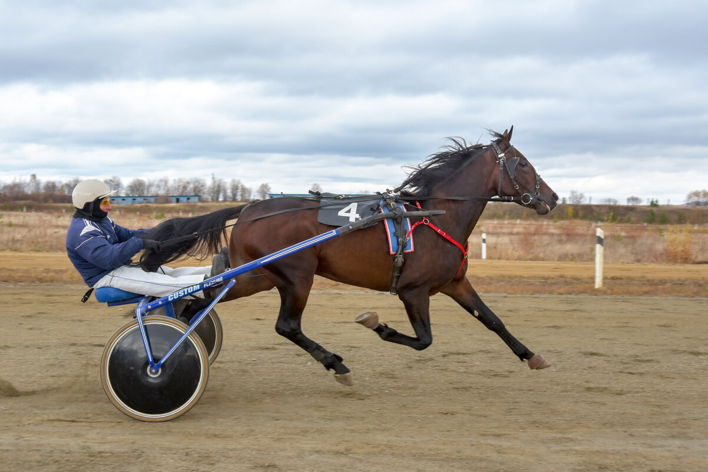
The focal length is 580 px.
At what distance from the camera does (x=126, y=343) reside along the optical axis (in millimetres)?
3734

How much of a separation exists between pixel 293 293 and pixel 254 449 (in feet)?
4.60

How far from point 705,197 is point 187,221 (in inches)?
2472

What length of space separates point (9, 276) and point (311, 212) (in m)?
7.95

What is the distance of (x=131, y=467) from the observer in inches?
117

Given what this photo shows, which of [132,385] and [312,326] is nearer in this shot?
[132,385]

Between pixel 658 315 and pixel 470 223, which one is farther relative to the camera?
pixel 658 315

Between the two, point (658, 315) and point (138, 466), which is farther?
point (658, 315)

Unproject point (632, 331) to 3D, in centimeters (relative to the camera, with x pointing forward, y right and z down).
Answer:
(652, 311, 107)

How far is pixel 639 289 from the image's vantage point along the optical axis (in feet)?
31.4

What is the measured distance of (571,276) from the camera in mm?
11195

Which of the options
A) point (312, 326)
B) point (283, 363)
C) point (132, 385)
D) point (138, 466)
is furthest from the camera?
point (312, 326)

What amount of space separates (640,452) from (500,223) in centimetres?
3026

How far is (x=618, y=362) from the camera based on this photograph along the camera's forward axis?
17.3 ft

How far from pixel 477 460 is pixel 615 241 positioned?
15959mm

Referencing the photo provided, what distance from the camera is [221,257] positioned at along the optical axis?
4.52 m

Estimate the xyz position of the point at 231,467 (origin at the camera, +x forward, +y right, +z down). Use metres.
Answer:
(2.99, -0.63, 1.19)

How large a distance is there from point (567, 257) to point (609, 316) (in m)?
8.00

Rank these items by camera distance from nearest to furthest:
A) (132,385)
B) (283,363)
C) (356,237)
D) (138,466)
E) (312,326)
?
1. (138,466)
2. (132,385)
3. (356,237)
4. (283,363)
5. (312,326)

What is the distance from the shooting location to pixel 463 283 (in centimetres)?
483

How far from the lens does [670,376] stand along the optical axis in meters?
4.80

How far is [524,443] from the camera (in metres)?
3.37

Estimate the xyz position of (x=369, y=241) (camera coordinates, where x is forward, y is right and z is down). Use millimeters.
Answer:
(4426, 118, 45)
